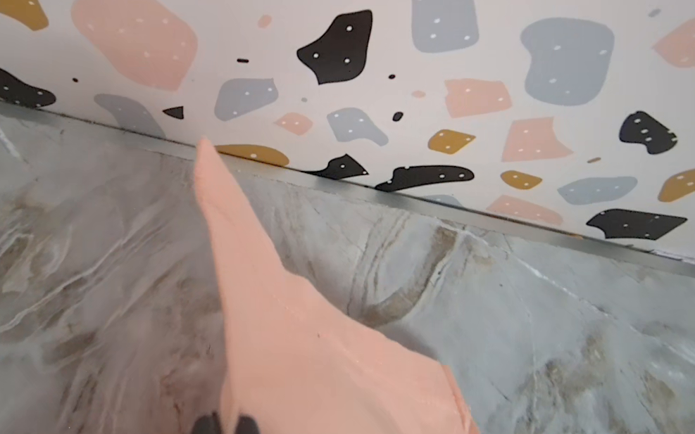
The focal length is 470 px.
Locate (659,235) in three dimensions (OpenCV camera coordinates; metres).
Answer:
(0.200, 0.009, 0.382)

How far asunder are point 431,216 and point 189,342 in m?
0.16

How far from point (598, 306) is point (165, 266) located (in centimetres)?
25.5

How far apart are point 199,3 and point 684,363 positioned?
1.094ft

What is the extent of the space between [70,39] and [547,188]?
28.4cm

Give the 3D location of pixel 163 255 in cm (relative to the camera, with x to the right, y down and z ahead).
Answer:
(-9.0, 1.8, 22.0)

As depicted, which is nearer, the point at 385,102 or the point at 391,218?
the point at 385,102

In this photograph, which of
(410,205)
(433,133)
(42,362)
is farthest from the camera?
(410,205)

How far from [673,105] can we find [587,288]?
0.11 m

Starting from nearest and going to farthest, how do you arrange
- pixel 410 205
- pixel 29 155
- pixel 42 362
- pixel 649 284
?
pixel 42 362 < pixel 29 155 < pixel 410 205 < pixel 649 284

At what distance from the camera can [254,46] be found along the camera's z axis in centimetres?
20.8

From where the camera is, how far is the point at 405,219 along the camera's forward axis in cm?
29.2

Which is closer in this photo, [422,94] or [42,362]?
[42,362]

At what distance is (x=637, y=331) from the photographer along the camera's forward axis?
33.3 centimetres

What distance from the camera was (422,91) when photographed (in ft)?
0.80

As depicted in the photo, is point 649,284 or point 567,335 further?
point 649,284

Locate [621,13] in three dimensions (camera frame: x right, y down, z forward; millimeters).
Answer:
(102, -75, 211)

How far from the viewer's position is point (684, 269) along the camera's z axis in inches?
14.97

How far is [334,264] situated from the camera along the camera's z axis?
26.0cm

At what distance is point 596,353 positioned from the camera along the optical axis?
0.31 metres

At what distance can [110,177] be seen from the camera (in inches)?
8.73

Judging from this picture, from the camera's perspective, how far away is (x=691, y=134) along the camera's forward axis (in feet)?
0.94

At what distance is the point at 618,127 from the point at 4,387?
31.0cm
